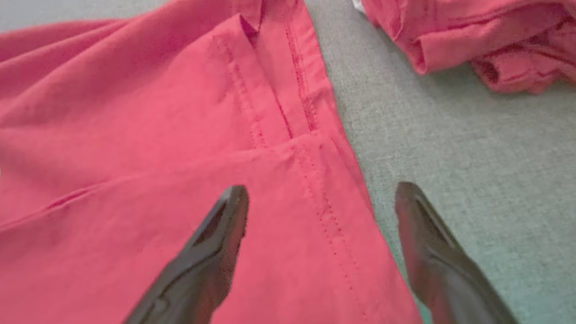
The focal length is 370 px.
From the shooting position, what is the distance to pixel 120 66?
0.649 feet

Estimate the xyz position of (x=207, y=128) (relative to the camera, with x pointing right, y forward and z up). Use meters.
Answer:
(-0.037, 0.173, 0.016)

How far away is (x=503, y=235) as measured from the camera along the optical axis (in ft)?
0.426

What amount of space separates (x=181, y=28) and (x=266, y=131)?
8.9 centimetres

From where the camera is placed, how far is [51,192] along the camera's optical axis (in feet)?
0.529

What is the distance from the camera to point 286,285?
0.121 metres

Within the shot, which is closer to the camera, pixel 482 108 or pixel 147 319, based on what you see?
pixel 147 319

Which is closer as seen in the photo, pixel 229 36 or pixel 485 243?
pixel 485 243

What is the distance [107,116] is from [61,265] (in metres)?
0.076

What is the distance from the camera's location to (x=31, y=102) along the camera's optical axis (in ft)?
0.605

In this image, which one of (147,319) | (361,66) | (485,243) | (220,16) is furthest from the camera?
(220,16)

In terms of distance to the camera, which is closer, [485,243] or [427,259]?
[427,259]

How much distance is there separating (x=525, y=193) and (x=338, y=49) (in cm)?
11.9

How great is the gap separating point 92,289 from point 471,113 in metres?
0.170

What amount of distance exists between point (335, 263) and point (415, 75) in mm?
110

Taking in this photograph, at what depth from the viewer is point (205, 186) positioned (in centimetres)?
14.8

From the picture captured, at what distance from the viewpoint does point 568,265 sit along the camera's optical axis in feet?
0.396

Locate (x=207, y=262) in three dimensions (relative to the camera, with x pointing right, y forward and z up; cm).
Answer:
(-1.7, 8.2, -2.2)

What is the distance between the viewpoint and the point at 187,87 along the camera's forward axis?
189mm

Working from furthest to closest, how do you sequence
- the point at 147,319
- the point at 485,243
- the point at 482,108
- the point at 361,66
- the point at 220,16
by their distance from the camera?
1. the point at 220,16
2. the point at 361,66
3. the point at 482,108
4. the point at 485,243
5. the point at 147,319

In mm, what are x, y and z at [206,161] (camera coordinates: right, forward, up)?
(-33, 155, 0)

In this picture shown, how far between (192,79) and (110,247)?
0.301ft

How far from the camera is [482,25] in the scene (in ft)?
0.491
